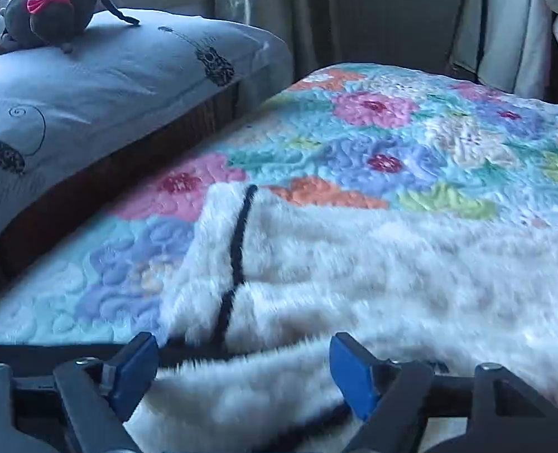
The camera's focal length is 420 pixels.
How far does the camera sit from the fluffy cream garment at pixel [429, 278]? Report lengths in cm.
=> 31.2 centimetres
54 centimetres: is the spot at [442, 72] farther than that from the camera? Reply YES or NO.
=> YES
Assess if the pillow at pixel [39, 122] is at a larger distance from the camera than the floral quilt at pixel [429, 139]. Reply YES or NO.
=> NO
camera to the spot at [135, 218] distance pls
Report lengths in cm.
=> 42.5 centimetres
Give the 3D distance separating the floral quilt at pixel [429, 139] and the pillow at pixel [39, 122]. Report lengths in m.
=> 0.514 metres
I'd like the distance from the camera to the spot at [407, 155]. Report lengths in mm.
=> 548 millimetres
